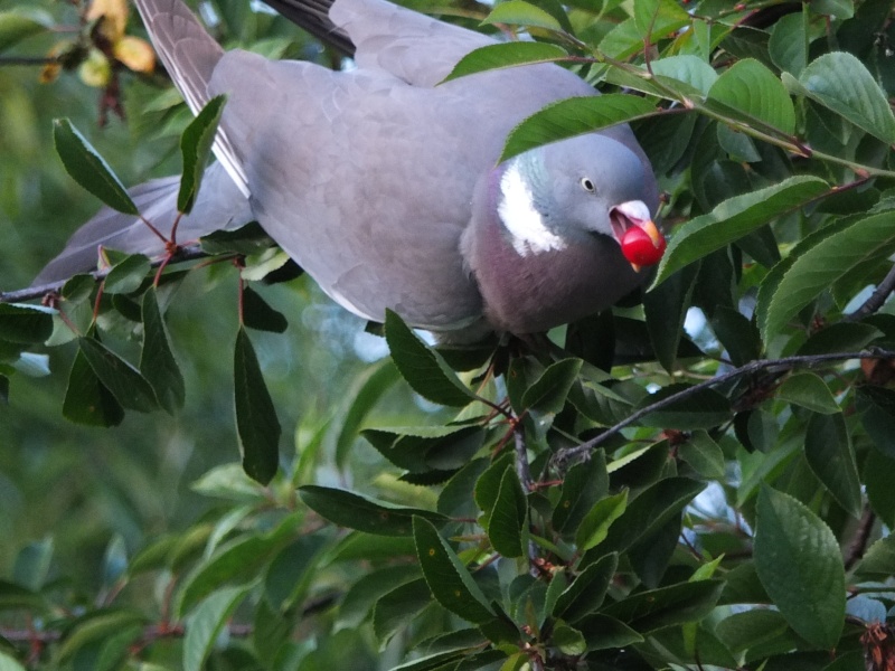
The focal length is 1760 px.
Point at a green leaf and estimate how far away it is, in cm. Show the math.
Location: (736, 220)
Edge pixels: (653, 281), (817, 178)
Span in the image = sqrt((817 - 653)^2 + (281 - 178)^2) = 194 px
Actual span ≈ 6.8 cm
Distance = focal length * actual span / span in the image = 1760 * 6.8 / 194 = 61.7 cm
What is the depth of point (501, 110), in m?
0.830
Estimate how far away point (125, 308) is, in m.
0.802
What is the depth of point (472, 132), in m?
0.829
